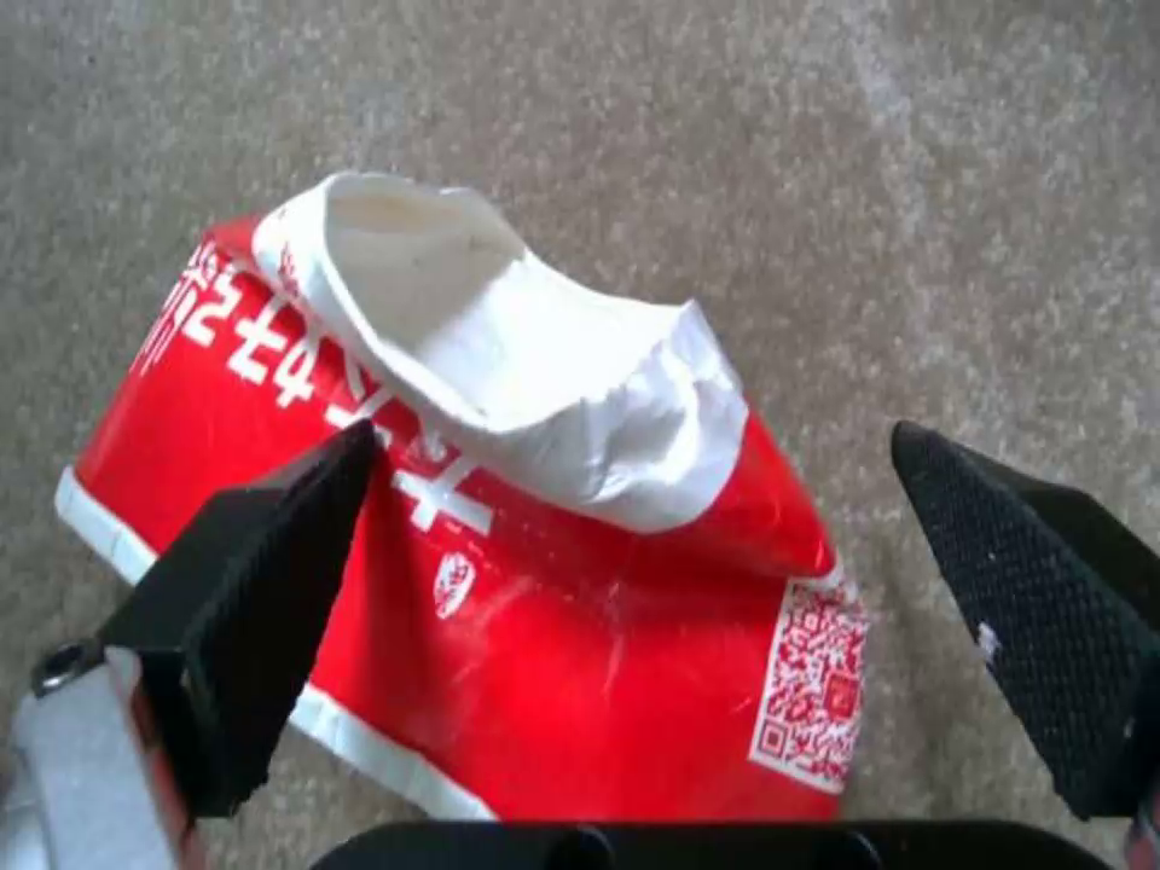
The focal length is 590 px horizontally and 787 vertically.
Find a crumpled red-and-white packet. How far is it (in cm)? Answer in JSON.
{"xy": [506, 579], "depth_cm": 11.5}
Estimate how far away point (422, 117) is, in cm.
17.8
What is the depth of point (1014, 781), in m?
0.133
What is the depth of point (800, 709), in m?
0.107
